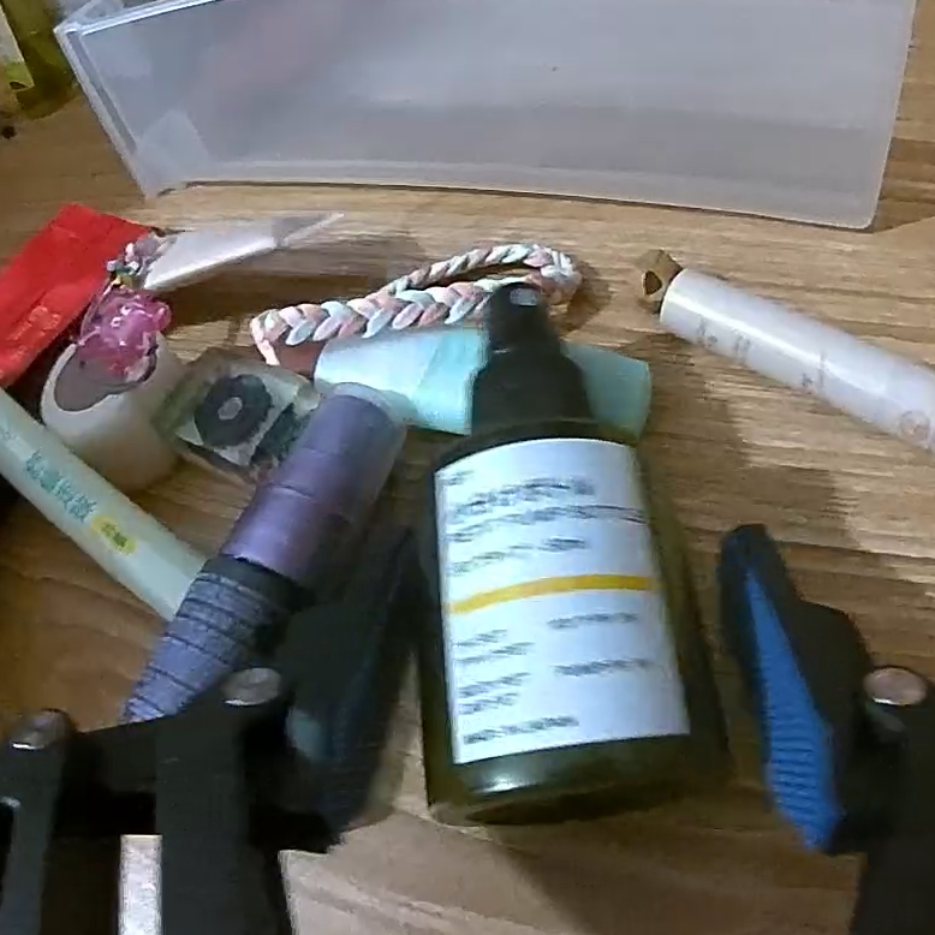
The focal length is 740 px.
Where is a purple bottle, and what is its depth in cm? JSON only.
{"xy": [281, 552], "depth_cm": 11.8}
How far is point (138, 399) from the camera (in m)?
0.146
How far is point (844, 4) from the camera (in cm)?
13.1
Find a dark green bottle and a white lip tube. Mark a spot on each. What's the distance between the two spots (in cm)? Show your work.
Dark green bottle: pixel (558, 612), depth ≈ 8.5 cm
White lip tube: pixel (846, 383), depth ≈ 13.7 cm
Gap across the image ≈ 6.1 cm
Depth gap = 13.7 - 8.5 = 5.2 cm
Distance = √(gap across the image² + depth gap²) = √(6.1² + 5.2²) = 8.0 cm
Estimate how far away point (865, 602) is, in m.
0.119
